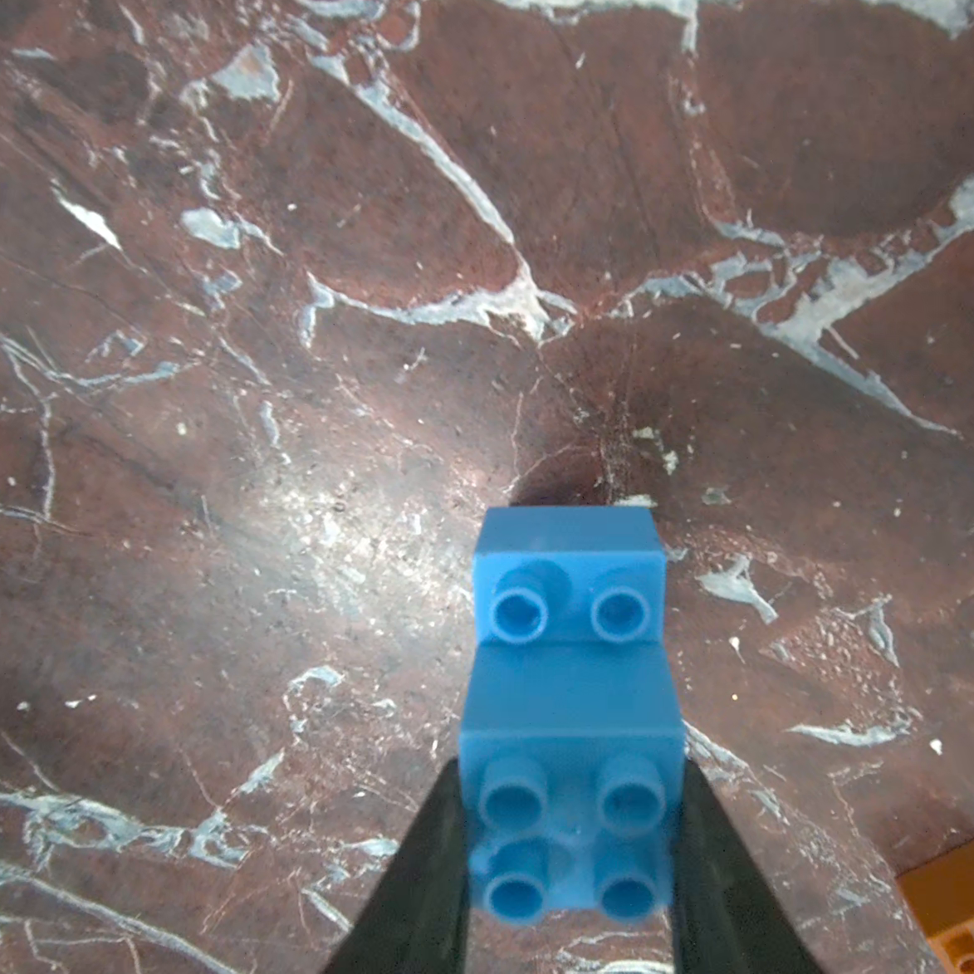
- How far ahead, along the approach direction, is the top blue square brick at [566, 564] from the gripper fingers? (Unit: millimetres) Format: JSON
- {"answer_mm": 12}
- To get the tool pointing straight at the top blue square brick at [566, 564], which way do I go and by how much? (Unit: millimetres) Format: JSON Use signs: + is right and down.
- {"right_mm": -1, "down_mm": -35}
